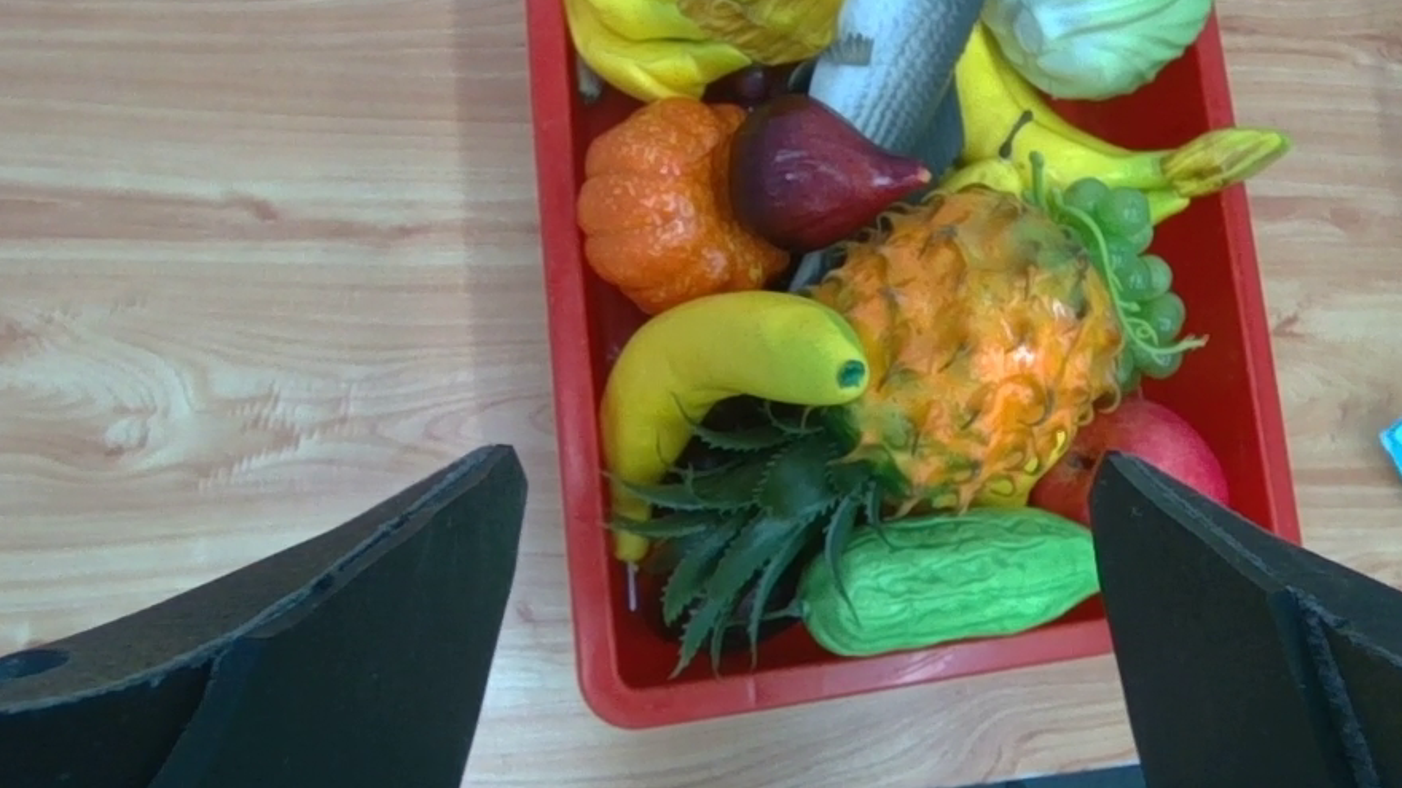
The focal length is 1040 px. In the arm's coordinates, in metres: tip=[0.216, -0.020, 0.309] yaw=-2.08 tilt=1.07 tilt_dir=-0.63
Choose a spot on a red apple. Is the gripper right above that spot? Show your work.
Red apple: pixel (1160, 435)
Going straight down, the gripper lands at: (675, 502)
Error right in the image ≈ 0.200 m
Error up in the image ≈ 0.032 m
Image right, in the arm's axes = (cos(yaw), sin(yaw)) = (cos(-2.08), sin(-2.08)) = (-0.487, -0.873)
Image up, in the arm's axes = (-sin(yaw), cos(yaw)) = (0.873, -0.487)
Move = error right × image right + error up × image up = 0.200 × (-0.487, -0.873) + 0.032 × (0.873, -0.487) = (-0.069, -0.190) m
Goal = tip + move = (0.216, -0.020) + (-0.069, -0.190) = (0.147, -0.210) m
Length of the move = √((-0.069)² + (-0.190)²) = 0.202 m
Lined up (within 0.02 m)? 0.202 ≥ 0.02, so no
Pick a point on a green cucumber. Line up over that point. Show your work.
Green cucumber: pixel (977, 573)
Going straight down, the gripper lands at: (675, 502)
Error right in the image ≈ 0.109 m
Error up in the image ≈ -0.023 m
Image right, in the arm's axes = (cos(yaw), sin(yaw)) = (cos(-2.08), sin(-2.08)) = (-0.487, -0.873)
Image up, in the arm's axes = (-sin(yaw), cos(yaw)) = (0.873, -0.487)
Move = error right × image right + error up × image up = 0.109 × (-0.487, -0.873) + (-0.023) × (0.873, -0.487) = (-0.073, -0.084) m
Goal = tip + move = (0.216, -0.020) + (-0.073, -0.084) = (0.143, -0.104) m
Length of the move = √((-0.073)² + (-0.084)²) = 0.111 m
Lined up to begin with (within 0.02 m)? 0.111 ≥ 0.02, so no
